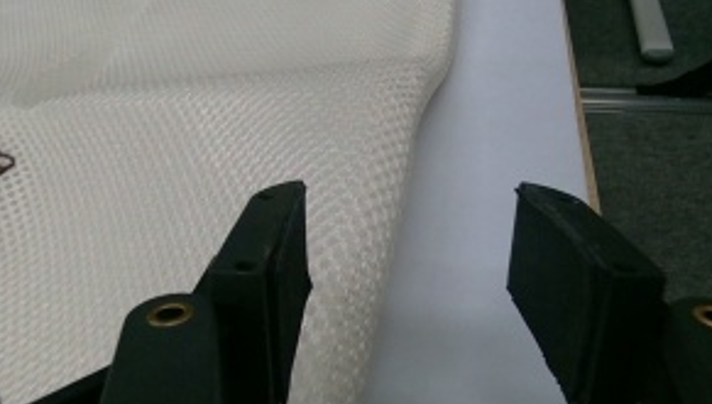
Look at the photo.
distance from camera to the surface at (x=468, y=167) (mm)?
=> Its depth is about 199 millimeters.
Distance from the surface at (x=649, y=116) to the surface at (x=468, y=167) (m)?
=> About 1.235 meters, straight-line.
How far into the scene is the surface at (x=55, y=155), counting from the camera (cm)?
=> That's 22.0 centimeters.
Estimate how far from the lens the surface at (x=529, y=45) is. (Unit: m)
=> That's 0.242 meters.
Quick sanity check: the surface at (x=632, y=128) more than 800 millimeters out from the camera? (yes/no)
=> Yes
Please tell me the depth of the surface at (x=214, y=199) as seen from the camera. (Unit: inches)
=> That's 7.7 inches.
